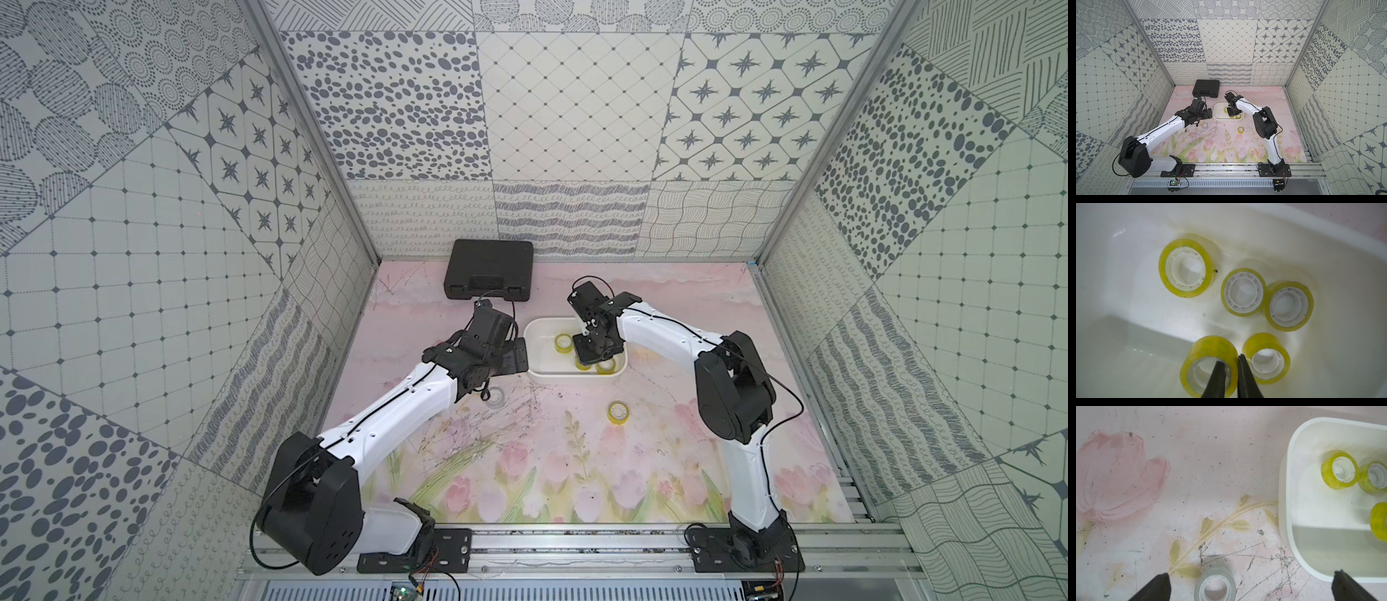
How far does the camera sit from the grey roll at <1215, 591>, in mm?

223mm

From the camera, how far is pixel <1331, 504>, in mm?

235mm

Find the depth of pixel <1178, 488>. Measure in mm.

232mm

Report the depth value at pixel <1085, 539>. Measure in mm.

223mm

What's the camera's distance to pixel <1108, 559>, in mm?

222mm

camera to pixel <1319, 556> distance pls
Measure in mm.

228mm

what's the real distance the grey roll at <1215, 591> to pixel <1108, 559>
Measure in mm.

127mm

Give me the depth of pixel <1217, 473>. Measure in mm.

235mm

